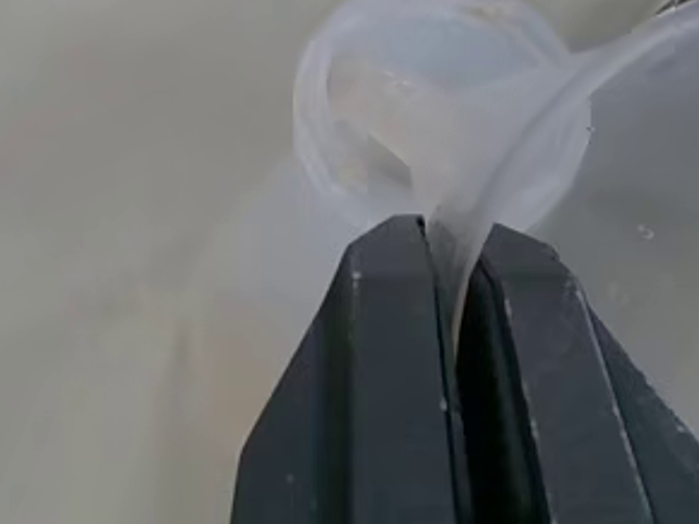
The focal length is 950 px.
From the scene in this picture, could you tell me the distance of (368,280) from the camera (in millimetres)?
76

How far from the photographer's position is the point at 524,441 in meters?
0.06

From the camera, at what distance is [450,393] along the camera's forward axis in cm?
6.6

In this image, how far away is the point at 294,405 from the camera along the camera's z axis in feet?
0.23

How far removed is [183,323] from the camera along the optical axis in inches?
10.18

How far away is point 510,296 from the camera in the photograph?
75mm

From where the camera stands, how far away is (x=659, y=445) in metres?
0.07

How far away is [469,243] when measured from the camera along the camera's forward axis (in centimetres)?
8.3

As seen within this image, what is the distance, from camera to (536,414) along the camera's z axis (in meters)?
0.07

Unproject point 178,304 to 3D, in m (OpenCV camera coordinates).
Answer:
(-0.046, 0.011, 0.260)
